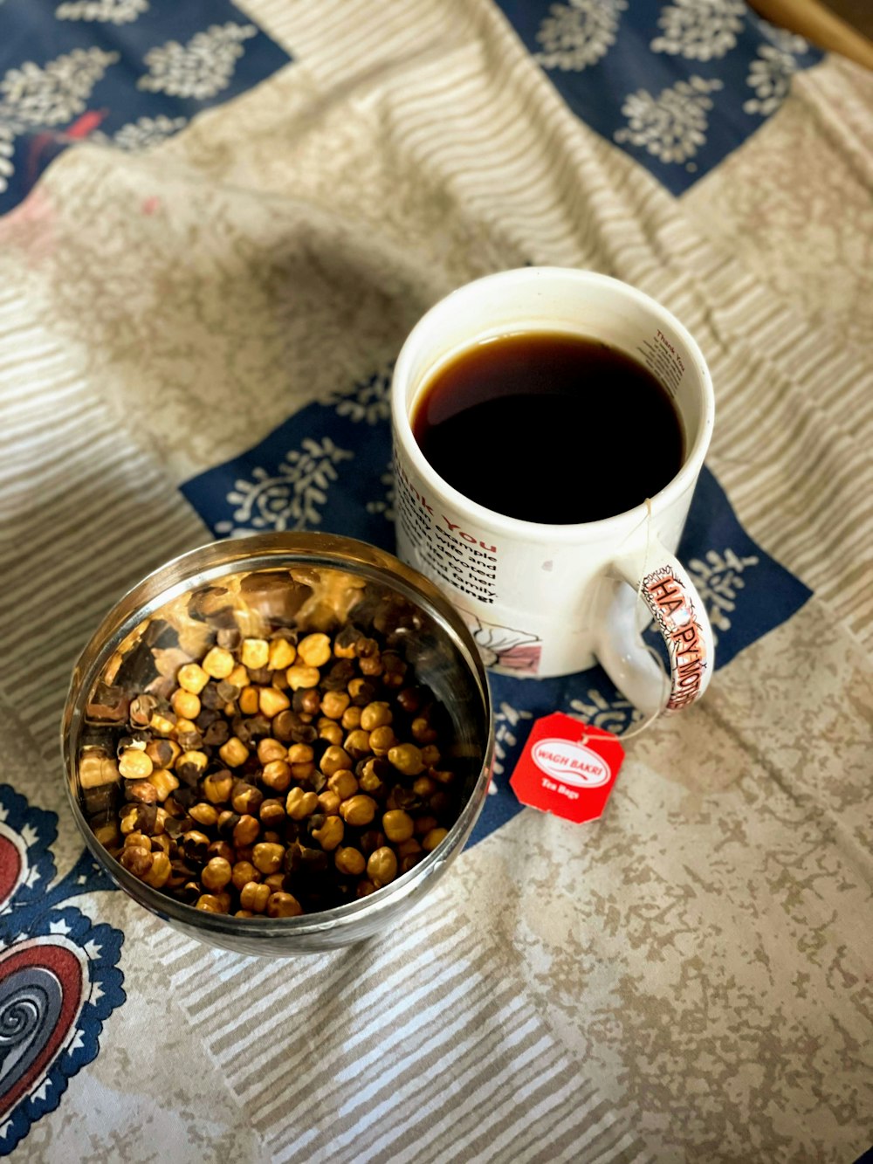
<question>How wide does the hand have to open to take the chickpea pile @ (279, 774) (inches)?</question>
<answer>3.8 in.</answer>
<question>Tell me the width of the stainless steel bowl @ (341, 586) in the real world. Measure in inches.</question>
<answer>4.5 in.</answer>
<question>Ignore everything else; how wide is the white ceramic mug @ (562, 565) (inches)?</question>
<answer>3.2 in.</answer>
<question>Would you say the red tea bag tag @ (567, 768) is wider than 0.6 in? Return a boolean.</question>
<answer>True</answer>
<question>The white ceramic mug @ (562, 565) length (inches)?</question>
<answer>4.7 in.</answer>
